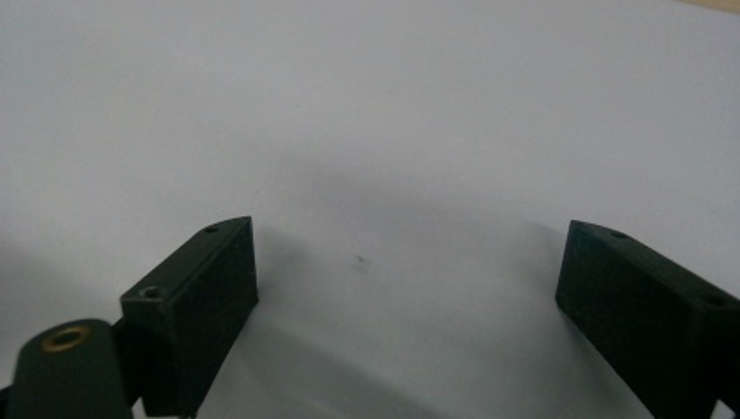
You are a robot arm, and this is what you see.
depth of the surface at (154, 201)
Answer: 0.114 m
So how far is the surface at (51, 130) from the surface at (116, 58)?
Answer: 0.038 m
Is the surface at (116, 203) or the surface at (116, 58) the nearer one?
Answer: The surface at (116, 203)
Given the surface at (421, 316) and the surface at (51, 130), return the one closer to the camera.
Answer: The surface at (421, 316)
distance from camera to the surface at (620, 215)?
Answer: 0.114 m
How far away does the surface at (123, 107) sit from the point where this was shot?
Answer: 0.133 m
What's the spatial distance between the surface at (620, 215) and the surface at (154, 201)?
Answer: 0.141 m
